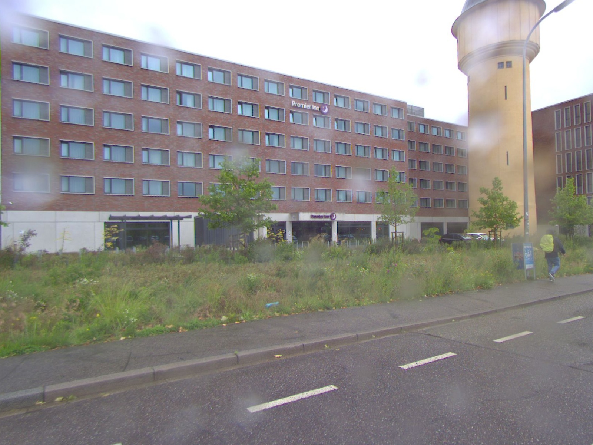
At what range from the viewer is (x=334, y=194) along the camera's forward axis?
1851 inches

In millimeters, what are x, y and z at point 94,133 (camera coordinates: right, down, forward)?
(-18460, -7817, 34849)

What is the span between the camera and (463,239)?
1038 inches

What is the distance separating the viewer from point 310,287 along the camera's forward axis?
932 centimetres

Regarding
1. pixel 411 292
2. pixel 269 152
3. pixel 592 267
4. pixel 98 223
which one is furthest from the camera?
pixel 269 152

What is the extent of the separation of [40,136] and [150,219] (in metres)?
11.1

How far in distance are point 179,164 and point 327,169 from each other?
18.2 m

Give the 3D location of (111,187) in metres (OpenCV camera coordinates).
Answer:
(-17.30, -3.16, 35.39)

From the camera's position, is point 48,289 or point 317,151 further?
point 317,151

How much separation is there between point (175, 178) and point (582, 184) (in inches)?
2242

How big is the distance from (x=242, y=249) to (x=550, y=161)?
2347 inches

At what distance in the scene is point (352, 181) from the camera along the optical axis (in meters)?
48.7

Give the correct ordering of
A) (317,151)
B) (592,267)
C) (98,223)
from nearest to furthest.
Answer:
(592,267) → (98,223) → (317,151)

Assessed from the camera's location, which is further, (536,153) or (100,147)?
(536,153)

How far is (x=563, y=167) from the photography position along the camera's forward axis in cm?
5469

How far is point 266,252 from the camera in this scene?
638 inches

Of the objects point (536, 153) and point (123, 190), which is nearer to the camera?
point (123, 190)

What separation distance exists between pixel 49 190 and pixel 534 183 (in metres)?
66.2

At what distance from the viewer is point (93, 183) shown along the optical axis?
114 ft

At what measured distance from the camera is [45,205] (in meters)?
33.0

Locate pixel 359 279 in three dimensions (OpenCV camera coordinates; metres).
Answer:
(1.66, 1.43, 9.49)

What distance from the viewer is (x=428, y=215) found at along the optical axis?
6101 centimetres

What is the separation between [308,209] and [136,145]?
1994 cm
